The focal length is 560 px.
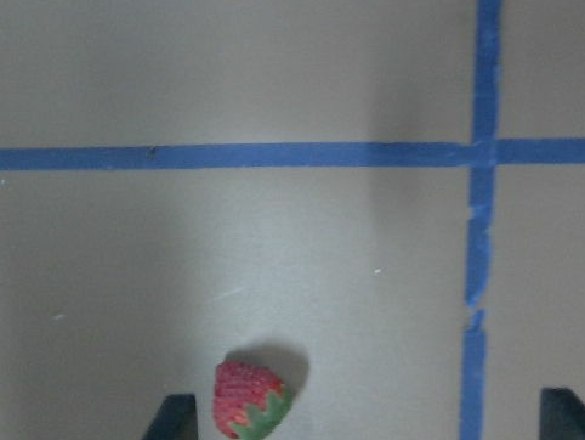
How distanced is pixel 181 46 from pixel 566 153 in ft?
0.521

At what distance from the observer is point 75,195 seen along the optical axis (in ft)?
0.840

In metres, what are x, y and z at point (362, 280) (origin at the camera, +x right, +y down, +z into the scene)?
(0.029, 0.025, 0.236)

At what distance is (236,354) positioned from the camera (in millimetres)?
255

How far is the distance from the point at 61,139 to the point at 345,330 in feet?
0.490

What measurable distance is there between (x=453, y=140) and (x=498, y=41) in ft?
0.132

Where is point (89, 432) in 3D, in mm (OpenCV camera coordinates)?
(-97, 102, 279)

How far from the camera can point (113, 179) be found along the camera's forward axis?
0.251 m

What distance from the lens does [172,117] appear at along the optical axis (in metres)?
0.239

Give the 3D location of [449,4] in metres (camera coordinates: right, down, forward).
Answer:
(0.059, -0.081, 0.207)

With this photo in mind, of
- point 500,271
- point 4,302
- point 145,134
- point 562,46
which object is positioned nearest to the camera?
point 562,46

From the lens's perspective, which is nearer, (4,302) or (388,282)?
(388,282)

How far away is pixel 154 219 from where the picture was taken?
0.250m

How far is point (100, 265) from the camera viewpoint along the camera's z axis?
26.0cm

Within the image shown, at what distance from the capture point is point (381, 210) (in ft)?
0.750

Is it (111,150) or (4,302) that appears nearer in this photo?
(111,150)

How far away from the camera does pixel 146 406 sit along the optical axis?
0.270 metres

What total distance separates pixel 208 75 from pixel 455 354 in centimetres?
15.4

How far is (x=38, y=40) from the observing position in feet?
0.805

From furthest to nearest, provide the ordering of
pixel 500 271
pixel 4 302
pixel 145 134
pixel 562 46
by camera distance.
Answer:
pixel 4 302 > pixel 145 134 > pixel 500 271 > pixel 562 46

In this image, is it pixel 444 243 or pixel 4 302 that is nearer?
pixel 444 243

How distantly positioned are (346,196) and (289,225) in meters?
0.027

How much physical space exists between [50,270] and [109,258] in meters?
0.031
